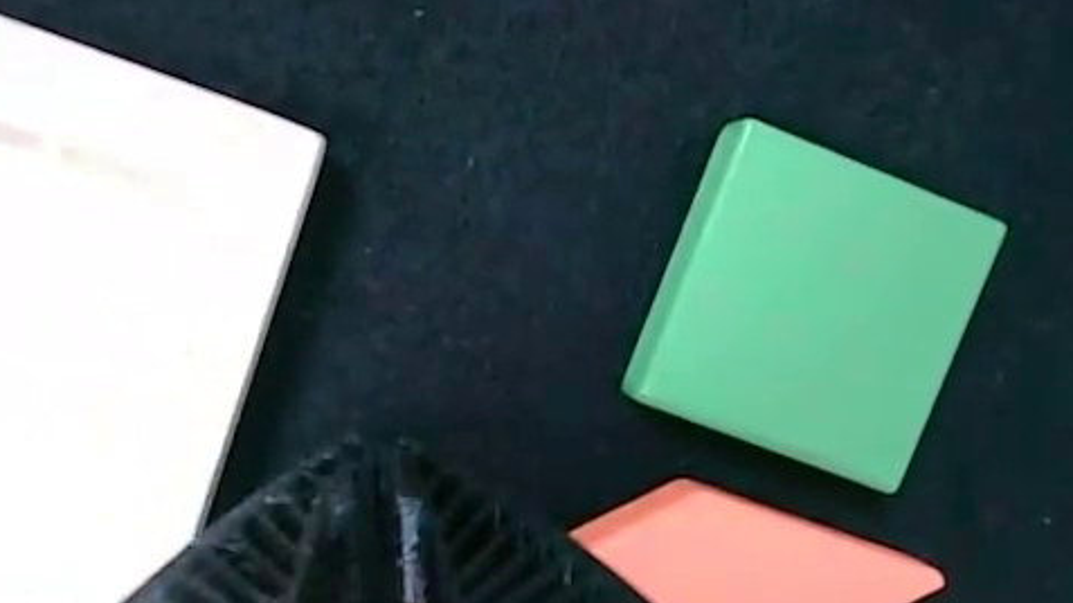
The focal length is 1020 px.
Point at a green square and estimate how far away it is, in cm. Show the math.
Pixel: (822, 282)
Opposite edges: (675, 252), (951, 362)
Size in the image = sqrt((951 - 675)^2 + (362 - 252)^2) = 297 px
Real size ≈ 3.7 cm
Depth = focal length * real size / size in the image = 1020 * 3.7 / 297 = 12.7 cm
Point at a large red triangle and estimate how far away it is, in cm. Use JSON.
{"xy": [761, 586], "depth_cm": 12.6}
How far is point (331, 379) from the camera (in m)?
0.126
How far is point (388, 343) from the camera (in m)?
0.126
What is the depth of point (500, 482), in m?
0.130
